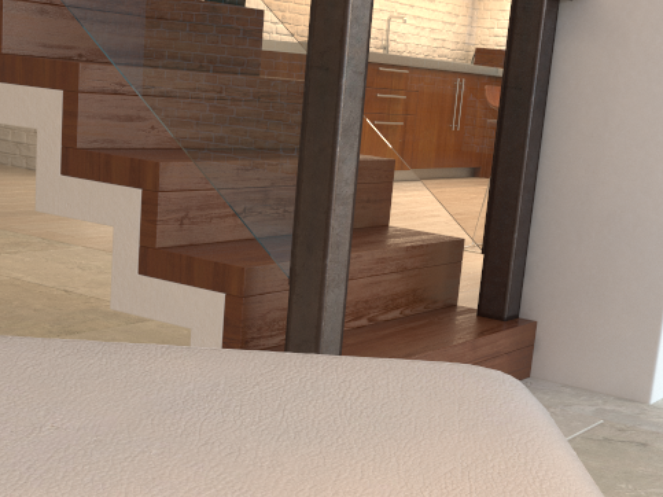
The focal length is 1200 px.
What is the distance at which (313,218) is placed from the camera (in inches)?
96.4

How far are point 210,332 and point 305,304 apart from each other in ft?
0.84

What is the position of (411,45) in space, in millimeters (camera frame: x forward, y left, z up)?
(3362, -221, 549)

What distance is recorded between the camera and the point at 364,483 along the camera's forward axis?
0.81m

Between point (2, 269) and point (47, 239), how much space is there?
2.47 feet

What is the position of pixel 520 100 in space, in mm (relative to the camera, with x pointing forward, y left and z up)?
(3148, -492, 378)

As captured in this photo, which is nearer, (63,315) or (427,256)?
(427,256)

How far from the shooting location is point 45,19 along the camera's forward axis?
2.99 meters

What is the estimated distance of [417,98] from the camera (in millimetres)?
3360

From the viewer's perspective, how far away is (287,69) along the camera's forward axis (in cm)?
250

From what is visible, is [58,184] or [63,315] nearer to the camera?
[58,184]

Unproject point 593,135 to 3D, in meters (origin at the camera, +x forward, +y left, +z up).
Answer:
(3.14, -0.68, 0.29)

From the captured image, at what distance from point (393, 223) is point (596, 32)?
349cm

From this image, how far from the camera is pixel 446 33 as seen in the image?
330 centimetres

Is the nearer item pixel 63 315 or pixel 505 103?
pixel 505 103

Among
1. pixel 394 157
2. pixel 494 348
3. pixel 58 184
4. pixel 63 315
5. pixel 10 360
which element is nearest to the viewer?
pixel 10 360

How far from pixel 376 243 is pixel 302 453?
226 centimetres

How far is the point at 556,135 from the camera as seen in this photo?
10.5 feet

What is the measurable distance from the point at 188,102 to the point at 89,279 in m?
1.63

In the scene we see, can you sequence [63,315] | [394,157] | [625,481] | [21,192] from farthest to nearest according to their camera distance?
1. [394,157]
2. [21,192]
3. [63,315]
4. [625,481]

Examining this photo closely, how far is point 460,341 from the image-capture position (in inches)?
115

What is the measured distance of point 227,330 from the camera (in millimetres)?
2582

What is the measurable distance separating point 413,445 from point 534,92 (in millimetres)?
2364
